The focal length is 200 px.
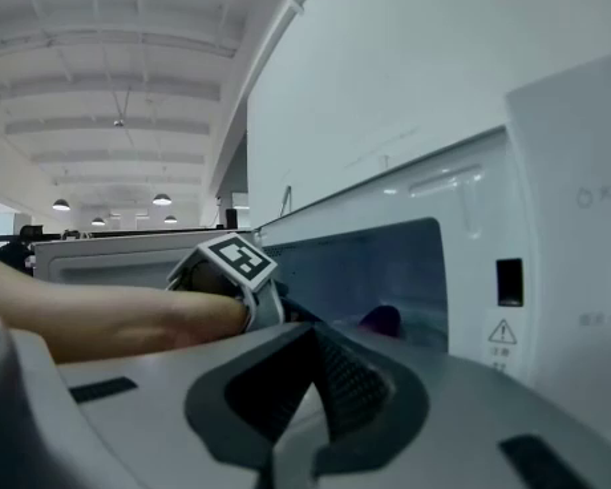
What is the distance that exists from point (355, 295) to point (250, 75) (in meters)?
1.810

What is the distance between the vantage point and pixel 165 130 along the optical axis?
3.504 metres

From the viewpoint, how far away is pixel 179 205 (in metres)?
6.468

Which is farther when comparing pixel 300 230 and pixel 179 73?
pixel 179 73

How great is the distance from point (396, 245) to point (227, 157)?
9.796 ft

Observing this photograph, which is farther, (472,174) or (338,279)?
(338,279)

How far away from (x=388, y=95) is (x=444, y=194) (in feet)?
1.743

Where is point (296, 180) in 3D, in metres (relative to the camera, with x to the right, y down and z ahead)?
(-0.041, -0.292, 0.878)

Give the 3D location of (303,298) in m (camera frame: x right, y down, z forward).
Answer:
(-0.004, 0.099, 0.368)

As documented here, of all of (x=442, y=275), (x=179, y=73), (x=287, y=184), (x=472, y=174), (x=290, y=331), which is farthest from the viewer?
(x=179, y=73)

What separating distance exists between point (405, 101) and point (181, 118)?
4.651m

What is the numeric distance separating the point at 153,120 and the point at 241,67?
9.537 feet

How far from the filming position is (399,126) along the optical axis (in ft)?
1.375

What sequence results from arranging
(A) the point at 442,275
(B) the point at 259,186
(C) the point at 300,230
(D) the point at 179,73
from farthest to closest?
(D) the point at 179,73 > (B) the point at 259,186 > (A) the point at 442,275 > (C) the point at 300,230

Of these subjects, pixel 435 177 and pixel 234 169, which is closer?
pixel 435 177

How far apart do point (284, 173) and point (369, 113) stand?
566 millimetres

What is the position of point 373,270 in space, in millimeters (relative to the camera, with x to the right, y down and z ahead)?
(159, 63, 455)

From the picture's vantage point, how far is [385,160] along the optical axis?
1.528 feet

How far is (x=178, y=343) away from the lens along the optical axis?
12.8 cm

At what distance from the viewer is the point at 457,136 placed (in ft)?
0.996

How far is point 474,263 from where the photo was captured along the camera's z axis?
0.076 meters

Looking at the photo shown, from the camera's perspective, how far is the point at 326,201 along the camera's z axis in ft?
0.535

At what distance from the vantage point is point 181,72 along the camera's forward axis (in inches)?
88.49
